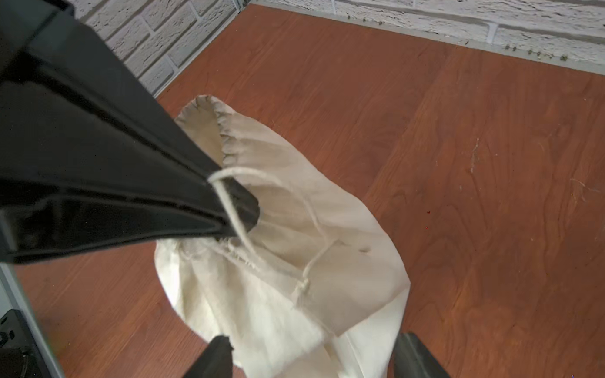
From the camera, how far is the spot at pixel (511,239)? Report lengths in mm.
Around 319 millimeters.

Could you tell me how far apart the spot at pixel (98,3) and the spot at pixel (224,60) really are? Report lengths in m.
Roughly 0.239 meters.

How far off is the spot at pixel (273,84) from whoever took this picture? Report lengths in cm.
Somewhere near 56.1 centimeters.

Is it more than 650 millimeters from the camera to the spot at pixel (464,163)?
No.

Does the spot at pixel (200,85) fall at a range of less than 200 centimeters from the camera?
Yes.

